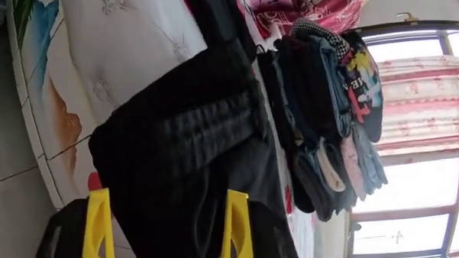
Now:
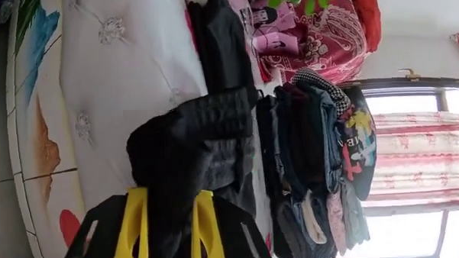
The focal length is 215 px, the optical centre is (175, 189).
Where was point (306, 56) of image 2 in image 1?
[301, 7]
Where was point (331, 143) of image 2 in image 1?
[337, 87]
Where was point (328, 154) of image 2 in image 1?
[335, 99]
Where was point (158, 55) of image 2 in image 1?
[157, 17]
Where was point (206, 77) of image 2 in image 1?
[203, 34]
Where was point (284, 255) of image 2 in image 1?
[305, 206]
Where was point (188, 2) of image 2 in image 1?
out of view
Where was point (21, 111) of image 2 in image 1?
[35, 97]
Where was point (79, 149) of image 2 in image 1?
[100, 111]
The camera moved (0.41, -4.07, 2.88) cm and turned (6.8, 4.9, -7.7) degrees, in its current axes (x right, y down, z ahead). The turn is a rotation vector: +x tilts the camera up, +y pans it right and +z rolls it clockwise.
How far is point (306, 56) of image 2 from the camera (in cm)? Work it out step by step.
Same point in image 1: (301, 7)
Lens distortion: too large to triangulate
Depth ≈ 77.6 cm
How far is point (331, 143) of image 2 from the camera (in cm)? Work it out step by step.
Same point in image 1: (337, 87)
Lens distortion: too large to triangulate
Depth ≈ 55.7 cm
